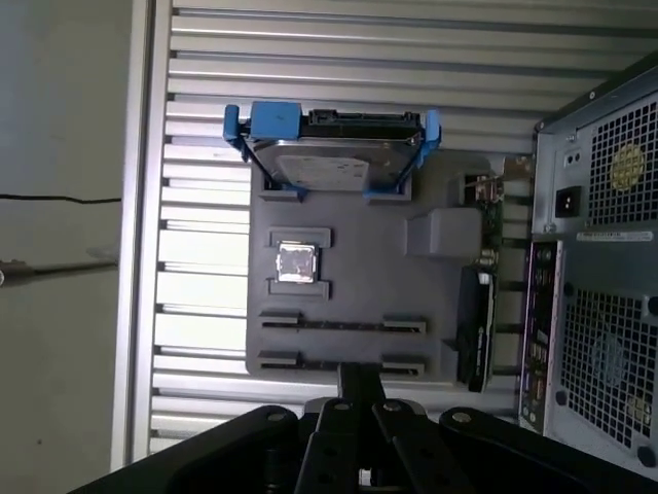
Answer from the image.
The grey holder at (350, 258) closer than 71 cm to the lens? Write 1 for yes and 0 for no. 1
How much farther from the viewer is the spot at (53, 364) than the spot at (381, 286)? 82.9 cm.
Estimate the camera's range to the spot at (77, 218). 121.7 cm.
How far is the spot at (265, 38) from where the picture was taken? 37.4 cm.
distance camera the spot at (72, 93) 121.5 cm.
Depth check: which is nearer the camera, the spot at (290, 474) or the spot at (502, 210)? The spot at (290, 474).
How much distance lies between the spot at (77, 218) and the grey holder at (350, 258), point to point? 115.9 cm.
